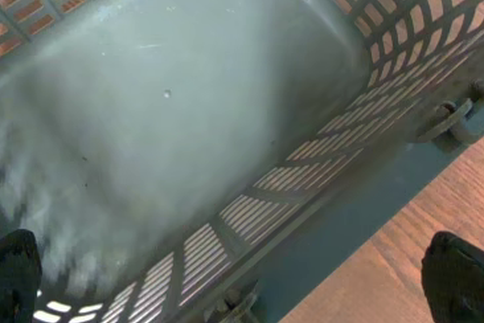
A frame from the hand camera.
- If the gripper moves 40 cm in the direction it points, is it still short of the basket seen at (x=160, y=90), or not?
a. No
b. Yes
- a.
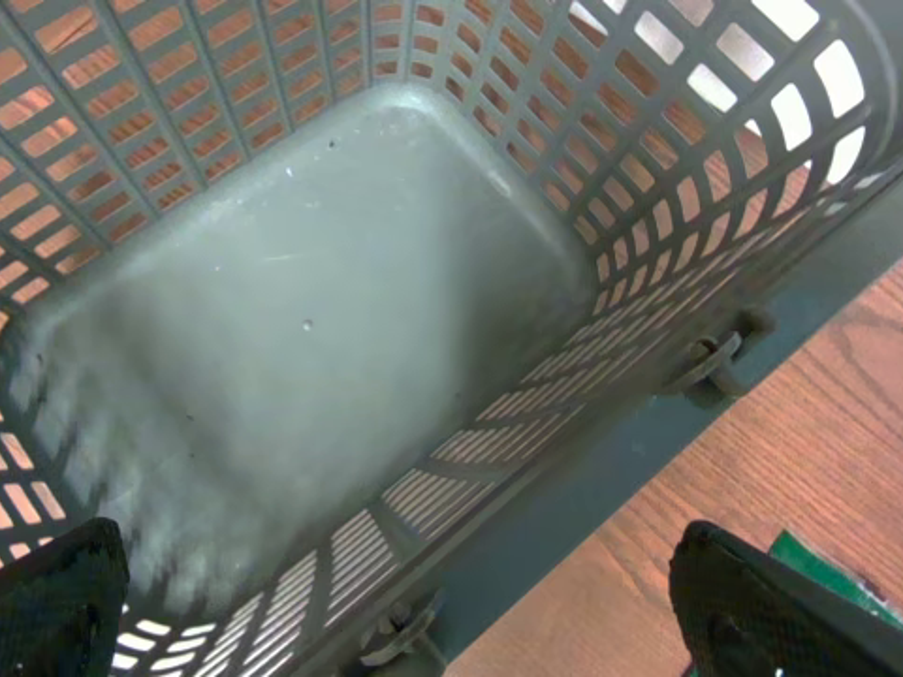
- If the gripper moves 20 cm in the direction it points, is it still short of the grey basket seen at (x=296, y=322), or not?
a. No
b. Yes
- b.
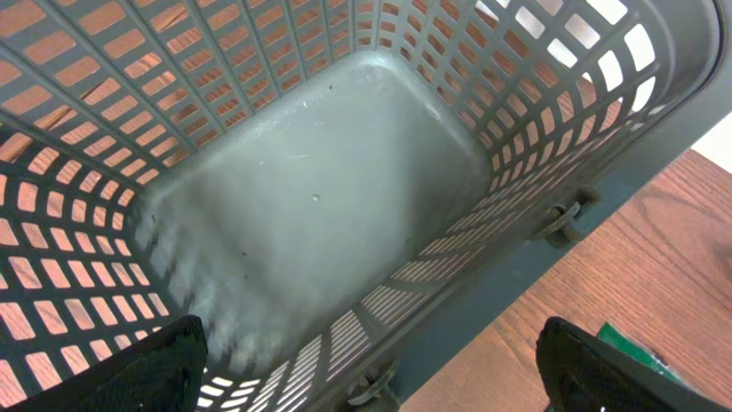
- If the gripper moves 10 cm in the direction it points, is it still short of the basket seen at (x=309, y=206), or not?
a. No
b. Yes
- b.
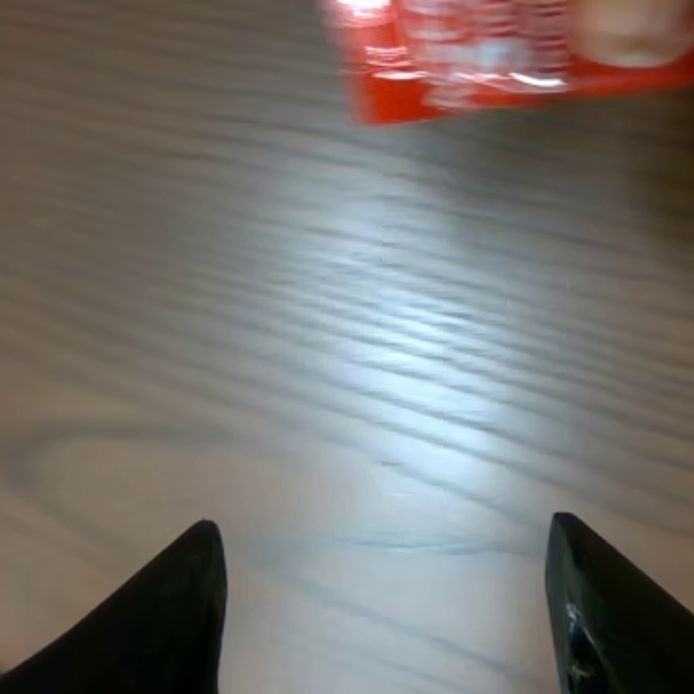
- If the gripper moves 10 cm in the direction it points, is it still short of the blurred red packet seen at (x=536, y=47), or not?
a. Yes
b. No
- b.
